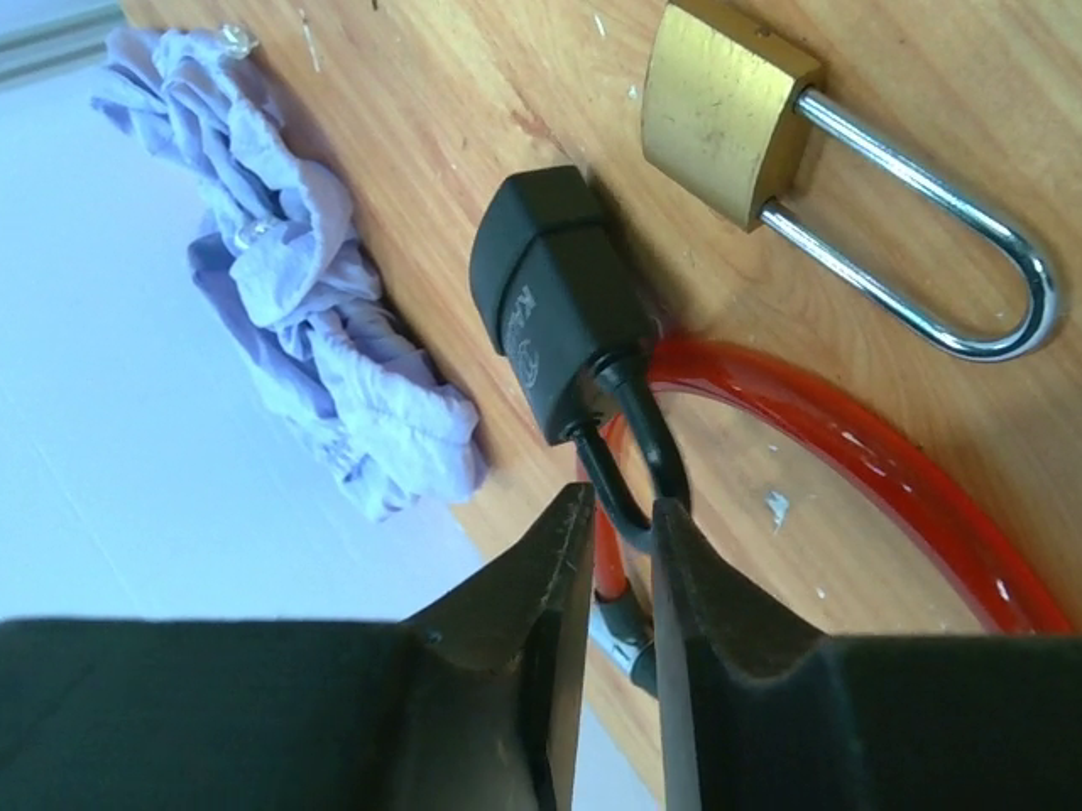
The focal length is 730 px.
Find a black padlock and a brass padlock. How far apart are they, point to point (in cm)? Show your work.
Black padlock: pixel (570, 325), depth ~ 15.8 cm
Brass padlock: pixel (736, 100), depth ~ 10.9 cm
Gap across the image ~ 4.0 cm
Depth gap = 15.8 - 10.9 = 4.9 cm
Distance = sqrt(gap across the image**2 + depth gap**2) = sqrt(4.0**2 + 4.9**2) = 6.3 cm
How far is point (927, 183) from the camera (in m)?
0.099
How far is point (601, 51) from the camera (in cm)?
14.7
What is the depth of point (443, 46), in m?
0.198
